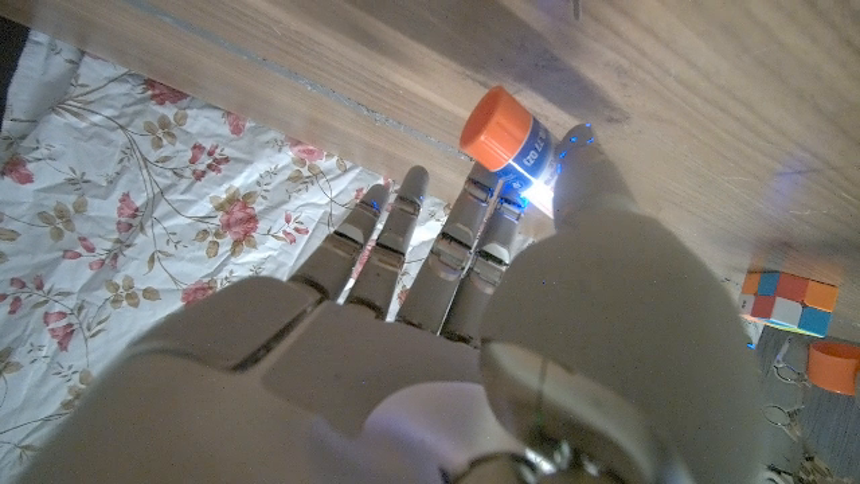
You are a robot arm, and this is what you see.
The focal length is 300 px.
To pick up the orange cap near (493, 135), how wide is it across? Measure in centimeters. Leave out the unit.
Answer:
2.5
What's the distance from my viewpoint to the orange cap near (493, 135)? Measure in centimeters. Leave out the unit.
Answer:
11.6
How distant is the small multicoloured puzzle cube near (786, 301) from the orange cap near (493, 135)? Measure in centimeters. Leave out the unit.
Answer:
40.1
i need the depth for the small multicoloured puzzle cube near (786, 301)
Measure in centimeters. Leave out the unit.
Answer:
31.0
